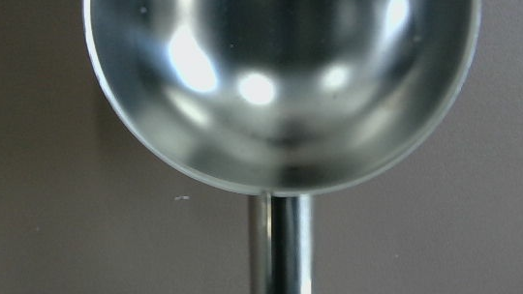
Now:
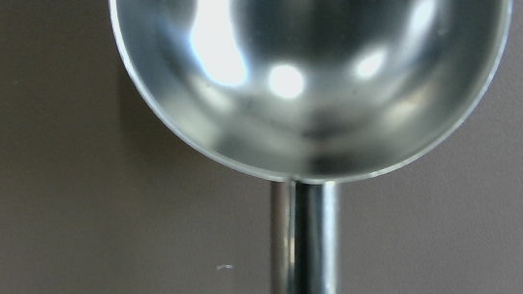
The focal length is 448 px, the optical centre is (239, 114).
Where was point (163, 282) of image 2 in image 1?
[126, 212]
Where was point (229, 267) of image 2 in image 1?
[186, 198]
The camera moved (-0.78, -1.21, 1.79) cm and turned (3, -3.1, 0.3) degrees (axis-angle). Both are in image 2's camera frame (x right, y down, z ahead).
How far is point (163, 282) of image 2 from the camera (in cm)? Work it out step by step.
In image 1: (126, 212)
Lens distortion: small
With the camera's turn undone = (126, 212) rotated by (-3, 3.1, -0.3) degrees = (151, 236)
Shift in y = 236 − 282 = -46 px
Pixels from centre = 236 − 114 = 122 px
Depth = (focal length × move down − pixels from centre × move ahead) ÷ shift = (448 × (-1.21) − 122 × 1.79) ÷ (-46) = (-542.08 − 218.38) ÷ (-46) = -760.46 ÷ (-46) = 16.5 cm
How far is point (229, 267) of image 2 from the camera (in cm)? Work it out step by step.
In image 1: (186, 198)
Lens distortion: small
With the camera's turn undone = (186, 198) rotated by (-3, 3.1, -0.3) degrees = (210, 222)
Shift in y = 222 − 267 = -45 px
Pixels from centre = 222 − 114 = 108 px
Depth = (focal length × move down − pixels from centre × move ahead) ÷ shift = (448 × (-1.21) − 108 × 1.79) ÷ (-45) = (-542.08 − 193.32) ÷ (-45) = -735.4 ÷ (-45) = 16.3 cm
